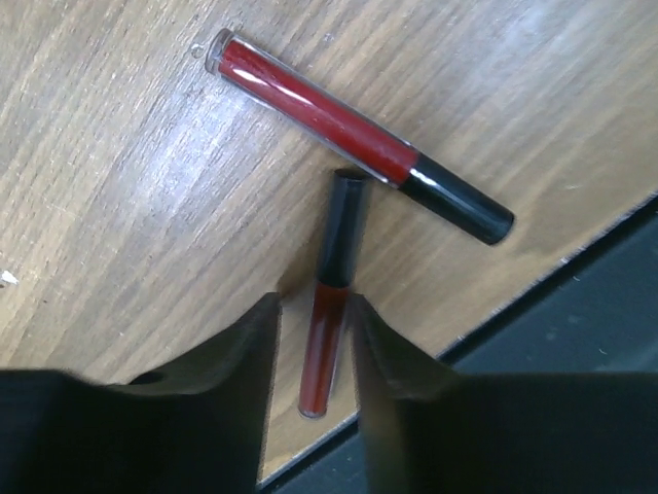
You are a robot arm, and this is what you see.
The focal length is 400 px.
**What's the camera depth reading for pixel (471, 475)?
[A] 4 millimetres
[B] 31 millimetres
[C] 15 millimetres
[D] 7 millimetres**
[B] 31 millimetres

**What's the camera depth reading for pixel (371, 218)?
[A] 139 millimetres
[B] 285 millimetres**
[A] 139 millimetres

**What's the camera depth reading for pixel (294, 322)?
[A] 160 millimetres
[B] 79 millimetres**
[A] 160 millimetres

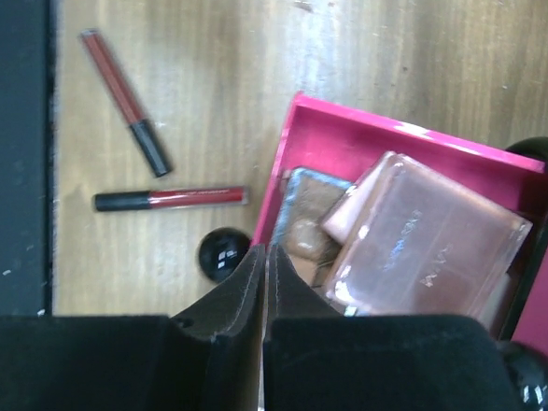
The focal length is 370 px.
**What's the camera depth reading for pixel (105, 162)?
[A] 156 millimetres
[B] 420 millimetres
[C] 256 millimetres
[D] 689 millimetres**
[C] 256 millimetres

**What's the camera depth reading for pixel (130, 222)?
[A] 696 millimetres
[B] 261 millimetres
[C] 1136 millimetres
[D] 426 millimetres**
[B] 261 millimetres

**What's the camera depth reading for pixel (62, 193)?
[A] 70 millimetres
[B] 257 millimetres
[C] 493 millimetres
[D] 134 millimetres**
[B] 257 millimetres

